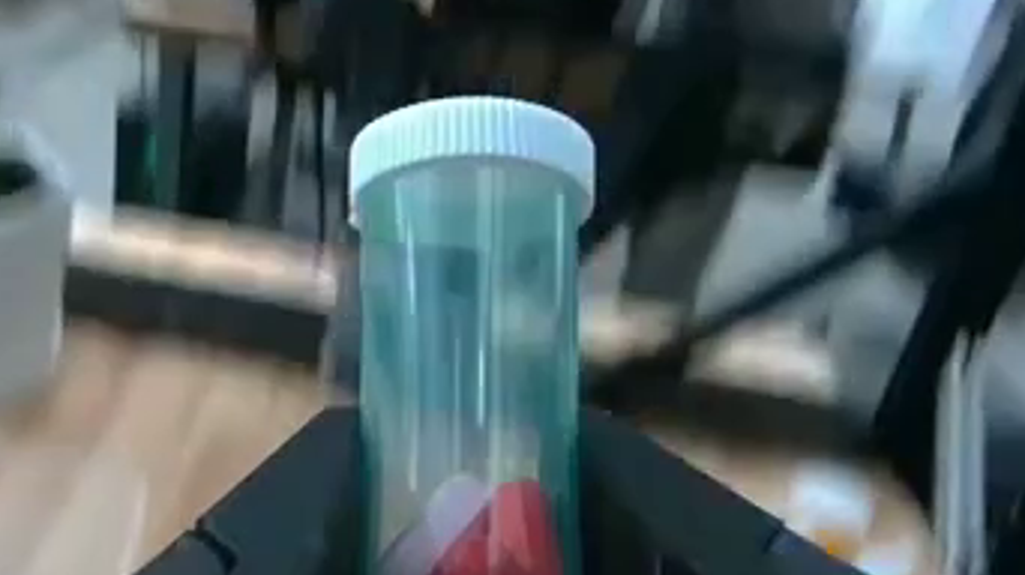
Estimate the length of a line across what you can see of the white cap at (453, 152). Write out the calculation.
True size ~ 2.5 cm
Edge pixels: (352, 150), (592, 157)
Size in pixels = sqrt((592 - 352)**2 + (157 - 150)**2) = 240 px
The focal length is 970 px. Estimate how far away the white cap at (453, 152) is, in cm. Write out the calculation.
Depth = focal length * true size / size in pixels = 970 * 2.5 / 240 = 10.1 cm
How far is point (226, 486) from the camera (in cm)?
59.8
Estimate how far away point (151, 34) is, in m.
1.704
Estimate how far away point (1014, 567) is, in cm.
71.8
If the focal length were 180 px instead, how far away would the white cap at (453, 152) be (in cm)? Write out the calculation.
Depth = focal length * true size / size in pixels = 180 * 2.5 / 240 = 1.9 cm
